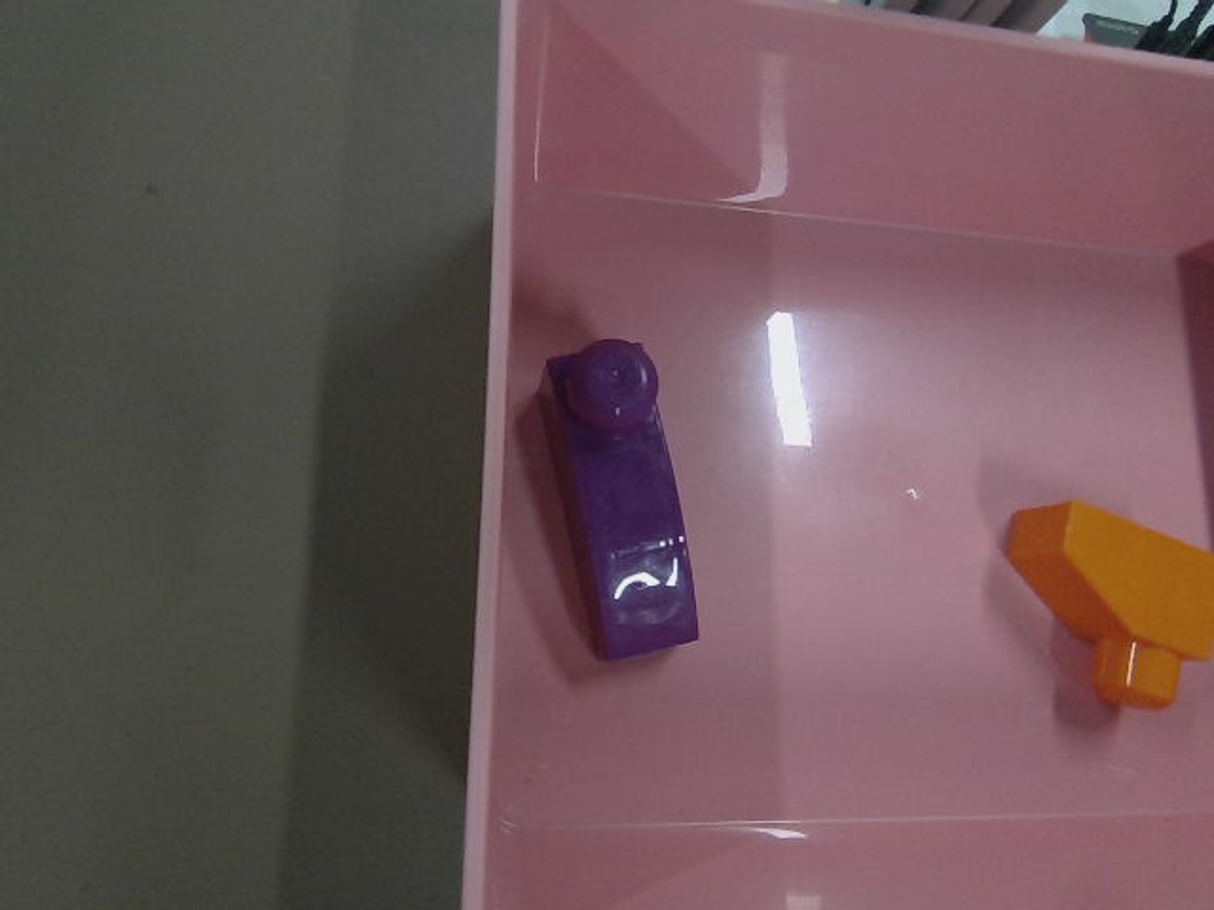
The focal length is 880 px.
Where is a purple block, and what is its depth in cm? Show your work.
Location: (600, 389)
Edges: (591, 346), (652, 651)
Span in the image = √((652 - 591)² + (651 - 346)²) = 311 px
Physical span ≈ 9.7 cm
Depth = focal length · physical span / span in the image = 880 · 9.7 / 311 = 27.4 cm
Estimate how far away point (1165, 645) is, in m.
0.30
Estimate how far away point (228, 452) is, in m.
0.29
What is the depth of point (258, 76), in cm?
31.4
